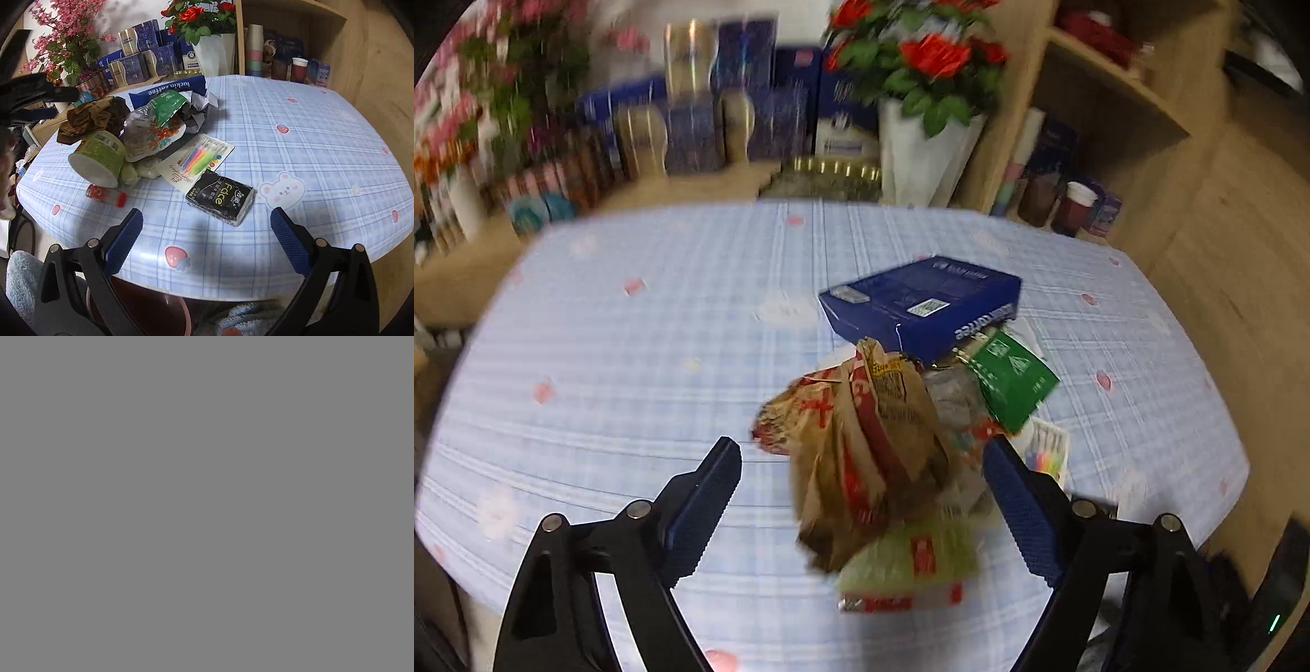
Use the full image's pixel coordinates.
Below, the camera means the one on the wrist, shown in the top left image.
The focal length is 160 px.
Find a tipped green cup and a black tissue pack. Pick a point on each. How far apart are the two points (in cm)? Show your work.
Tipped green cup: at (96, 157), depth ≈ 16.1 cm
Black tissue pack: at (220, 200), depth ≈ 17.0 cm
Difference across the image ≈ 15.6 cm
Depth difference = 17.0 − 16.1 = 0.9 cm
Total distance = √(difference across the image² + depth difference²) = √(15.6² + 0.9²) = 15.6 cm
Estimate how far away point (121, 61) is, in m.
0.610
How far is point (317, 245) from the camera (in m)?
0.061
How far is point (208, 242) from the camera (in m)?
0.156
